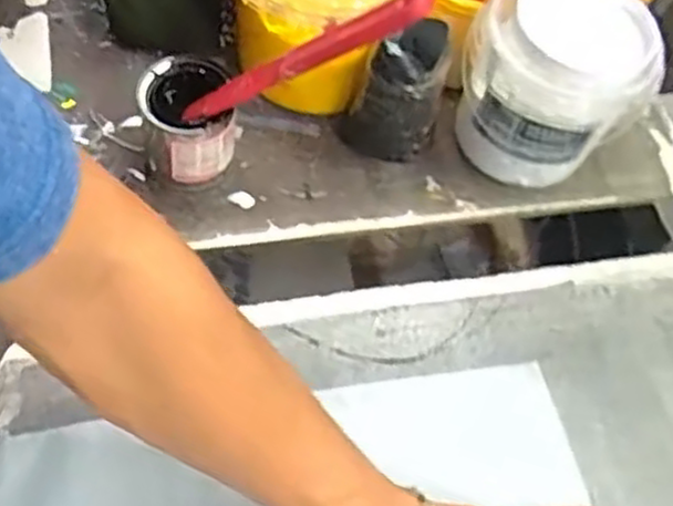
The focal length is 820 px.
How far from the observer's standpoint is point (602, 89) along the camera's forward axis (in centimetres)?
56.7

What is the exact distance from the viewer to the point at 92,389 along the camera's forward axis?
0.386 metres

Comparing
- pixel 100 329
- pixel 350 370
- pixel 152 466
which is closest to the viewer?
pixel 100 329

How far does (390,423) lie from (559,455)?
0.111 metres

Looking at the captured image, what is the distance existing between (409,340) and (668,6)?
0.390 metres

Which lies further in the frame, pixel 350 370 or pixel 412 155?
pixel 412 155

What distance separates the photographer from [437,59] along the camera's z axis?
555mm

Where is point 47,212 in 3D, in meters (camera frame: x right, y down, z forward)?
(-0.112, -0.016, 0.304)

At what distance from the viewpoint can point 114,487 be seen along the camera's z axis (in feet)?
1.675

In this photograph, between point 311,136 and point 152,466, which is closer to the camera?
point 152,466

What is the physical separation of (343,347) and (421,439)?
0.079 metres

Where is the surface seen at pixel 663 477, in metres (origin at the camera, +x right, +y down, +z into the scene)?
(0.204, 0.141, 0.571)

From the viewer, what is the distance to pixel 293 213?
0.637 meters

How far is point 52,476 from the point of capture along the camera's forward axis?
1.662 ft

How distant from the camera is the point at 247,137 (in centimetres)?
67.3

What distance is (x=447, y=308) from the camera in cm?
60.9

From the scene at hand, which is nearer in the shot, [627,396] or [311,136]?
[627,396]

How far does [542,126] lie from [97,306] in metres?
0.364

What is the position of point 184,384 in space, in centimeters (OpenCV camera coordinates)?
(-7.3, 6.2, 38.8)

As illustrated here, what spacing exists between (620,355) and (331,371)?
19.9 centimetres

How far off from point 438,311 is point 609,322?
4.65 inches

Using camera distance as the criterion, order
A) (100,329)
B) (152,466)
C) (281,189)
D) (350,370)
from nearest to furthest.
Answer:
1. (100,329)
2. (152,466)
3. (350,370)
4. (281,189)

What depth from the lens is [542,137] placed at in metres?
0.602
